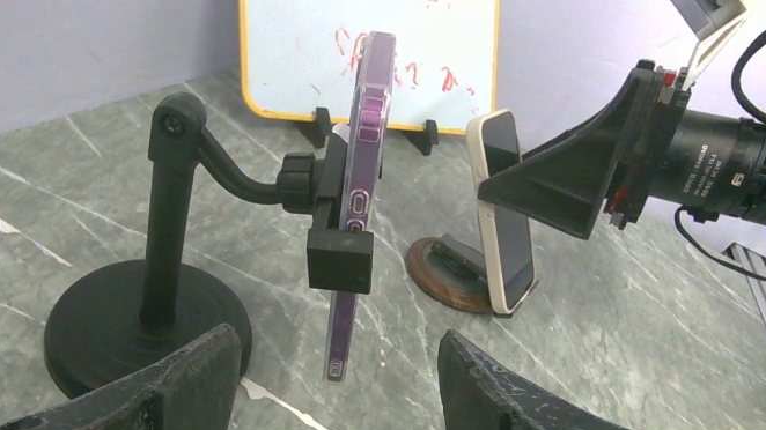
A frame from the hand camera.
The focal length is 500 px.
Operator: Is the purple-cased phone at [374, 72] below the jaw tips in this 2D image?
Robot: No.
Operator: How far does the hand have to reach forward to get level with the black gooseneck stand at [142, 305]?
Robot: 3.1 in.
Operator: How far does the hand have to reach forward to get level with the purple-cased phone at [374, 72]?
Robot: 2.6 in.
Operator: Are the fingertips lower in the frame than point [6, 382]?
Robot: No.
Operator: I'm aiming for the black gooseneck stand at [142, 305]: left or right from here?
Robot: That's left.
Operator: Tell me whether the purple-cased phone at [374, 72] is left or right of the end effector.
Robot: The answer is right.
